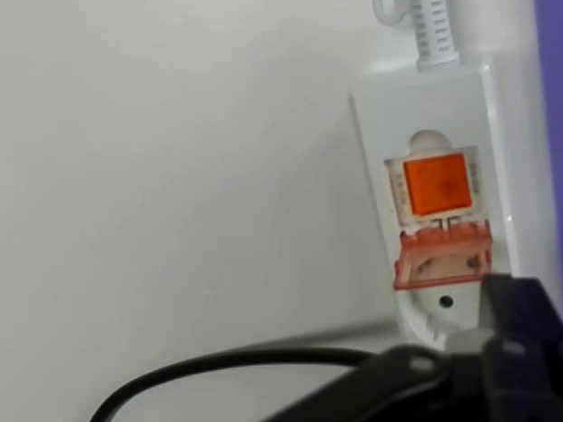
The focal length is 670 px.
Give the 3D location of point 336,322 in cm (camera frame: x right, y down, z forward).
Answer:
(2.5, 5.1, 30.0)

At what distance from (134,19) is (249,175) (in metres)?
0.076

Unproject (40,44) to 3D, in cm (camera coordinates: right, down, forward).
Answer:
(-9.8, -6.8, 30.2)

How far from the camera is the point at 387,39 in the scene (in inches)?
10.02

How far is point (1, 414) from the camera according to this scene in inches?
15.00

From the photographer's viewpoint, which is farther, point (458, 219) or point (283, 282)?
point (283, 282)

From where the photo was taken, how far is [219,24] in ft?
0.900

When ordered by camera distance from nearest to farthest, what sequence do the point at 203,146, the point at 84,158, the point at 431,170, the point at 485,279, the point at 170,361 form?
the point at 485,279
the point at 431,170
the point at 203,146
the point at 84,158
the point at 170,361

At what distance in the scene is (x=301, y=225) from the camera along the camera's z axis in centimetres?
29.0

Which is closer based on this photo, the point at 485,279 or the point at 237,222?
the point at 485,279

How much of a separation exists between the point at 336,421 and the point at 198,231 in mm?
212

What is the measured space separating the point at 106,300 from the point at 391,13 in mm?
191

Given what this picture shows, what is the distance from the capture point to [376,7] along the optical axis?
0.815ft

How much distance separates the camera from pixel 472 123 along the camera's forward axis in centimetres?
22.0

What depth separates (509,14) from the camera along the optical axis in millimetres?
238

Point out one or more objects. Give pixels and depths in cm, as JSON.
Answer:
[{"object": "white lead", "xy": [430, 17], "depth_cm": 23.2}]

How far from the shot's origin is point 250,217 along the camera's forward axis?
297 mm

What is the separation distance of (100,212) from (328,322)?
0.114 m
